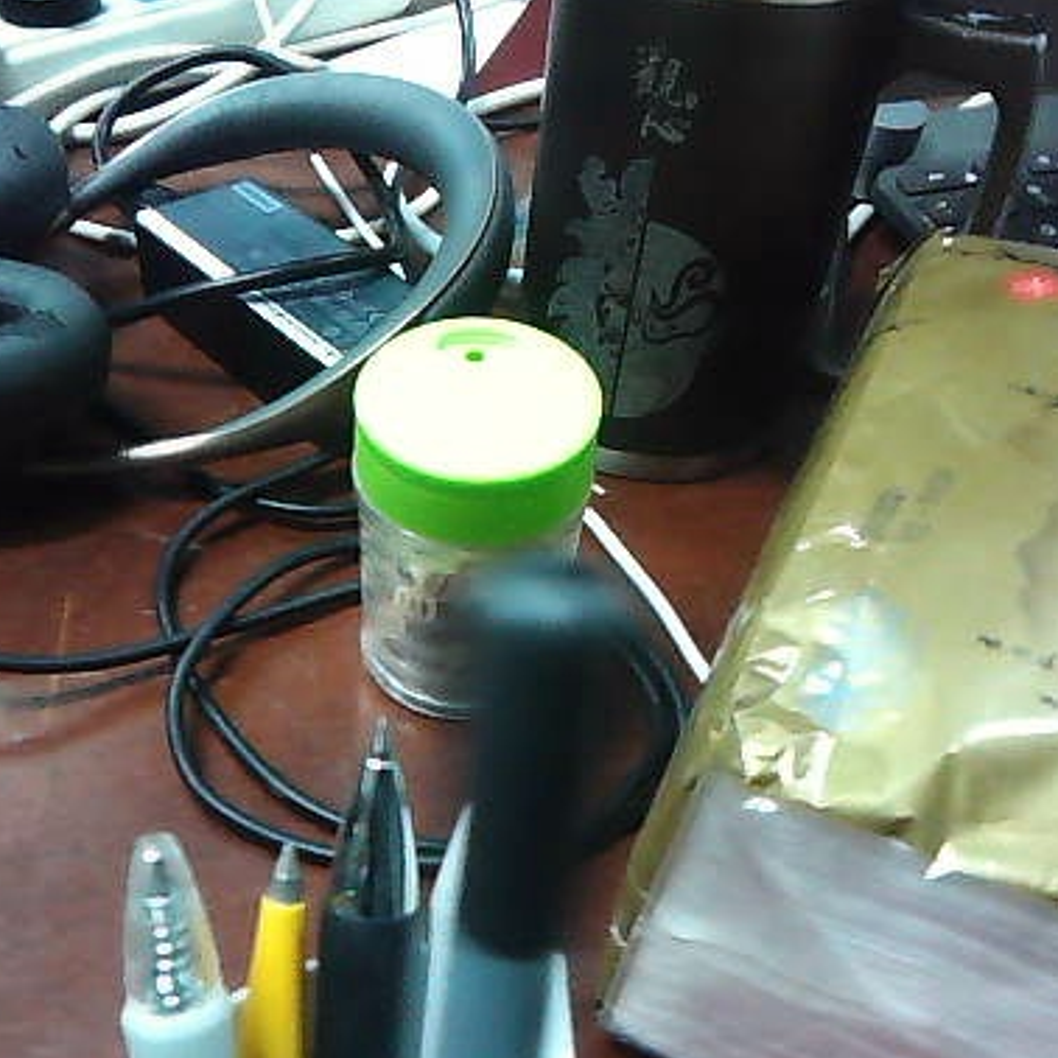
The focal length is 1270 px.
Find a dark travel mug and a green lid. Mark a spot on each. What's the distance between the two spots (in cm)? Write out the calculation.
Dark travel mug: pixel (698, 214), depth ≈ 31.0 cm
Green lid: pixel (471, 508), depth ≈ 24.8 cm
Difference in the image plane ≈ 9.9 cm
Depth difference = 31.0 − 24.8 = 6.2 cm
Total distance = √(difference in the image plane² + depth difference²) = √(9.9² + 6.2²) = 11.7 cm
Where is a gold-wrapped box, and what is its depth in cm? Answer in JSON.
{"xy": [975, 636], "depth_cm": 19.2}
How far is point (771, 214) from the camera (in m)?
0.311
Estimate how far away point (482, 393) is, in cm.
25.8
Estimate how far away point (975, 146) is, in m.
0.463
